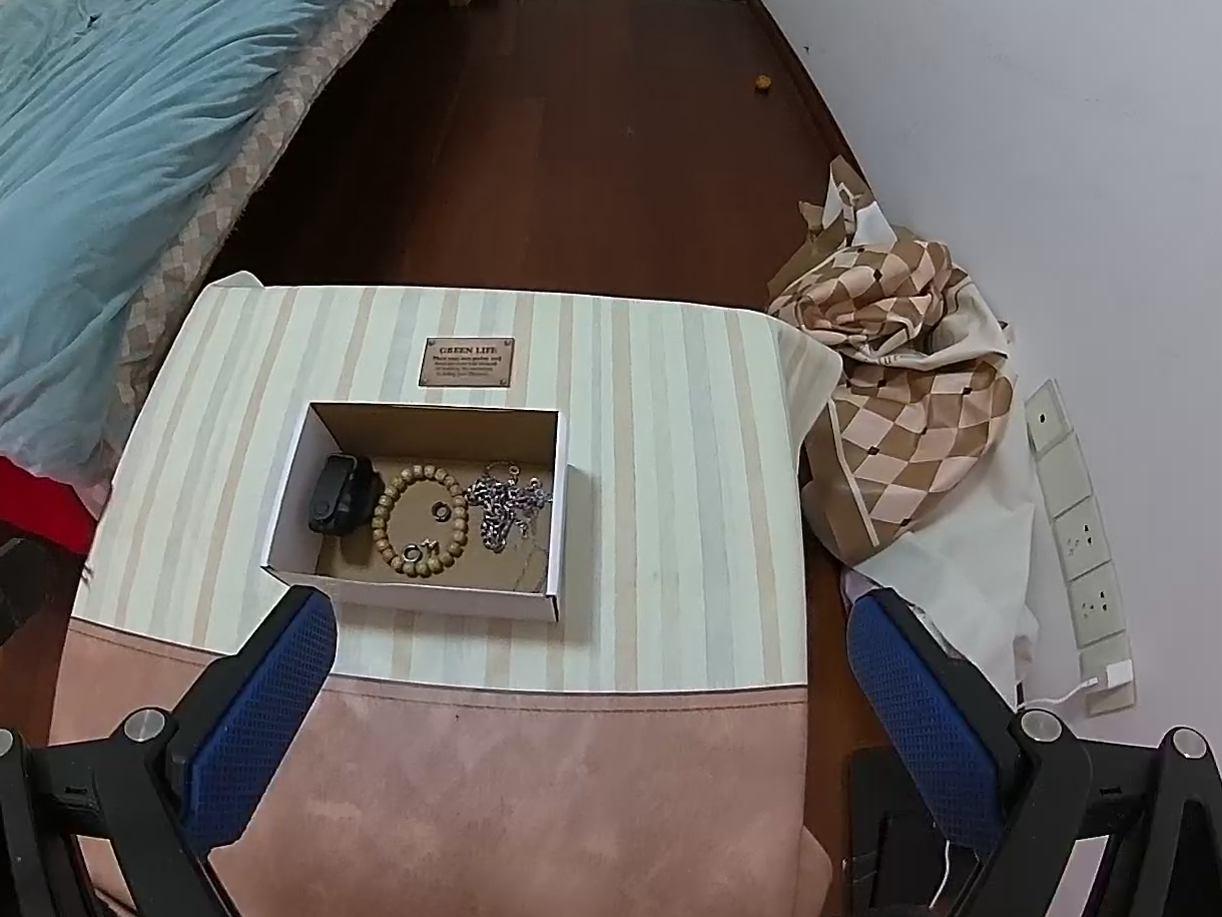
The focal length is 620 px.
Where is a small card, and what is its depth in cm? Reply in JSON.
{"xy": [453, 361], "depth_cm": 49.5}
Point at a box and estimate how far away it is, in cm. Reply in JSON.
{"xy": [453, 591], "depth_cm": 33.2}
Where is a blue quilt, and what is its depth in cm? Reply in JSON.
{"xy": [107, 89], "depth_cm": 57.6}
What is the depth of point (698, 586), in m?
0.40
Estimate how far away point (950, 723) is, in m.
0.07
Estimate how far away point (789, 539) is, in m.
0.42
